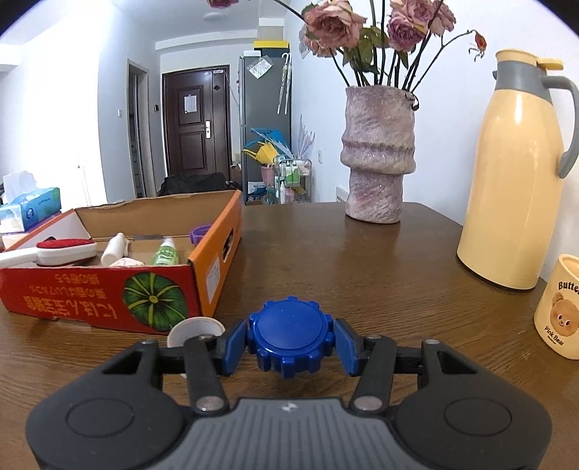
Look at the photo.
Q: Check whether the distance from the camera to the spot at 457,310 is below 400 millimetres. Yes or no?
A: Yes.
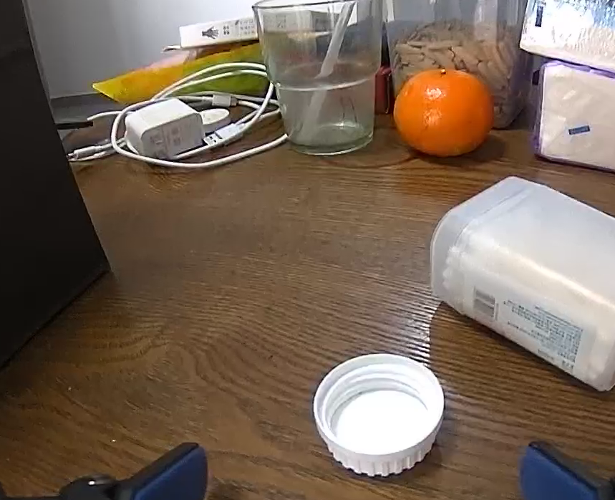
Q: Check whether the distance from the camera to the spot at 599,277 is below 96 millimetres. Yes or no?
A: No.
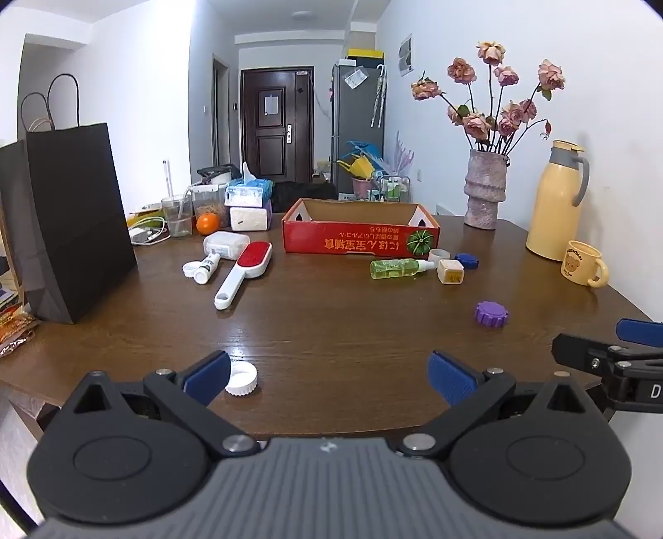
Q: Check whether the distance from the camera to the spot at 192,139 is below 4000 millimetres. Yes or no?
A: Yes.
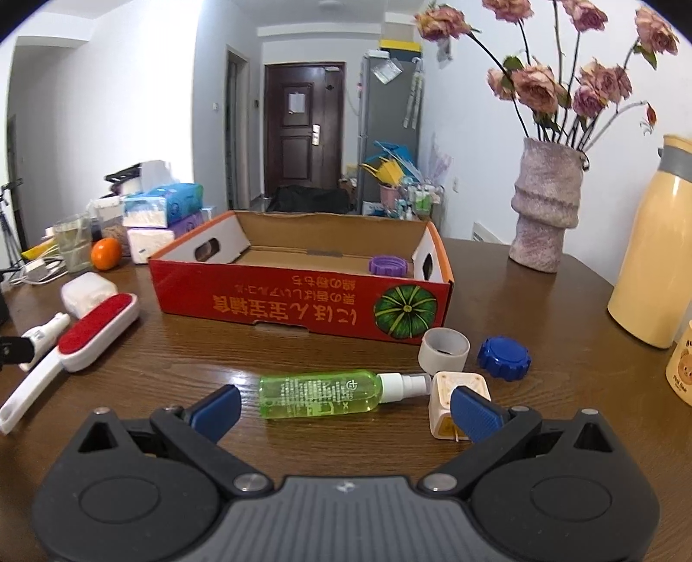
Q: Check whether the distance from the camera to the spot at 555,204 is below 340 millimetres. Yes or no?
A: No.
